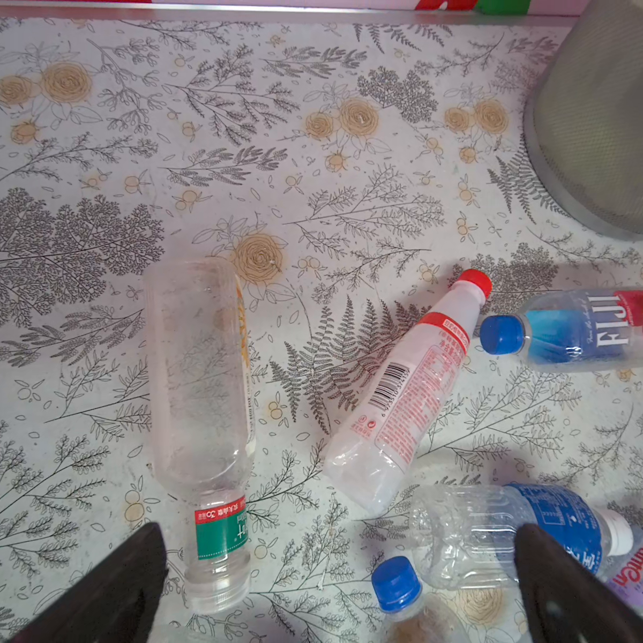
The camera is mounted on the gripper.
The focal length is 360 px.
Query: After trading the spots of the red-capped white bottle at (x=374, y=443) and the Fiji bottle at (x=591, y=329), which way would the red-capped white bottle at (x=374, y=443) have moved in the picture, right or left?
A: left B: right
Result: B
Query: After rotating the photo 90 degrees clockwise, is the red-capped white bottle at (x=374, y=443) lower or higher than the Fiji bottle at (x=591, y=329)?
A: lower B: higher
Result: B
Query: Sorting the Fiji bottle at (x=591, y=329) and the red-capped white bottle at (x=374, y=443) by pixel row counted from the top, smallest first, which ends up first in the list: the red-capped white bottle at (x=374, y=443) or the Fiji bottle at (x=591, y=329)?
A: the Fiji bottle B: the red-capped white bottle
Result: A
